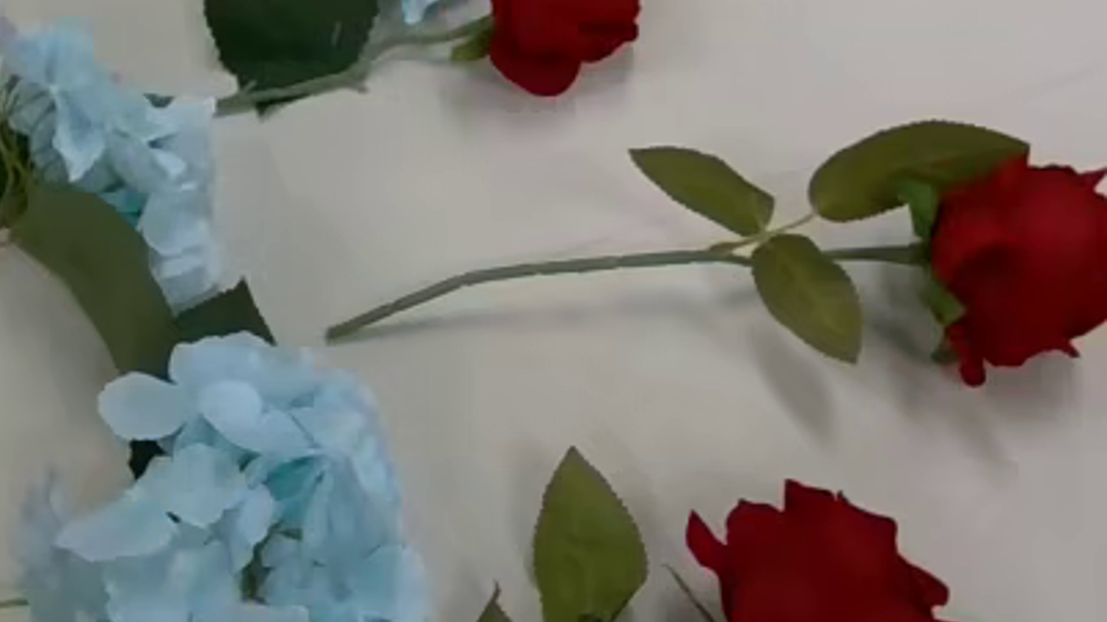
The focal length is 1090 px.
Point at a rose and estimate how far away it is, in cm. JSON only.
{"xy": [1023, 260], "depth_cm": 37.8}
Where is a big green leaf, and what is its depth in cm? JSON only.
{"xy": [874, 174], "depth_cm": 40.4}
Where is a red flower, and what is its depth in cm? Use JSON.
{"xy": [830, 615], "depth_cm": 33.0}
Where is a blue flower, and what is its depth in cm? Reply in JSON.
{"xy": [59, 94], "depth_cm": 43.5}
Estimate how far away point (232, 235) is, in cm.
51.1
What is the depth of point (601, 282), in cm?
47.0
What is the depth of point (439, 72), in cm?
54.5
